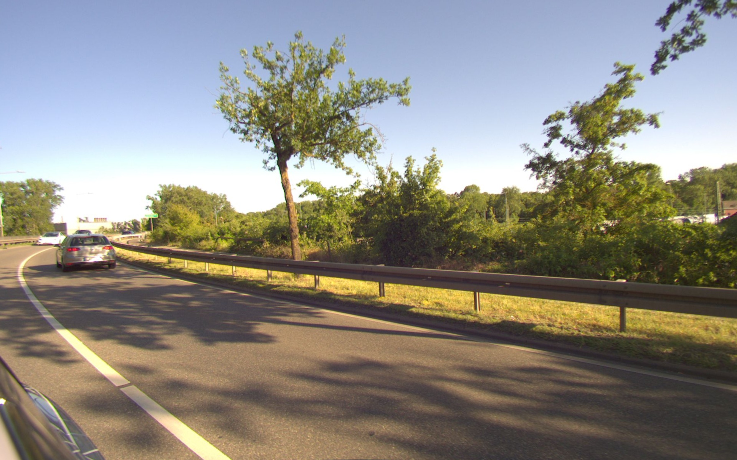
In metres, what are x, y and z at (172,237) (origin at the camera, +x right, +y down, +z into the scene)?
(-14.19, 0.66, 28.53)

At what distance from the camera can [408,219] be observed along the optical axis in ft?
38.0

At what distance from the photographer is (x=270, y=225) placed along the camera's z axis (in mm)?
19786

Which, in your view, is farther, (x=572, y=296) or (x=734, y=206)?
(x=734, y=206)

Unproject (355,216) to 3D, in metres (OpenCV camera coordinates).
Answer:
(-0.34, -0.57, 17.47)

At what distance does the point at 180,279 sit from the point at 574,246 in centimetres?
1169

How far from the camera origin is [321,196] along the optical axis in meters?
16.2

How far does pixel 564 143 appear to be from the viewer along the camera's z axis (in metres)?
14.4

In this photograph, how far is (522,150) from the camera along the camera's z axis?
14.3m

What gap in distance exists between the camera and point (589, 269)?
807 centimetres

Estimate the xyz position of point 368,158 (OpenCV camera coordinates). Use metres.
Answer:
(0.16, -1.87, 10.41)

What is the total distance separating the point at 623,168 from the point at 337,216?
1045 centimetres

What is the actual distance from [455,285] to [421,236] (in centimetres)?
528

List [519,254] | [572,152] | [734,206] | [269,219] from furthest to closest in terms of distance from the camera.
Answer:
[269,219] > [572,152] > [519,254] > [734,206]

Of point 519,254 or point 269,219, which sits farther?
point 269,219

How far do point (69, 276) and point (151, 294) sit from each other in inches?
271

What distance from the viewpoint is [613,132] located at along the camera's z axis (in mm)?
13986

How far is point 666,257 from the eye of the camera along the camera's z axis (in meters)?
7.75

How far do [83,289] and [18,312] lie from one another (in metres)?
3.47

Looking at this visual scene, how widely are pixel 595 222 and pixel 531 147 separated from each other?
3.59m

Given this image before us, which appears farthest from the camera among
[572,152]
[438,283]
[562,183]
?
[572,152]

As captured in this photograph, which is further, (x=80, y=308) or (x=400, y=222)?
(x=400, y=222)

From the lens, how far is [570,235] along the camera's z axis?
10.2 metres
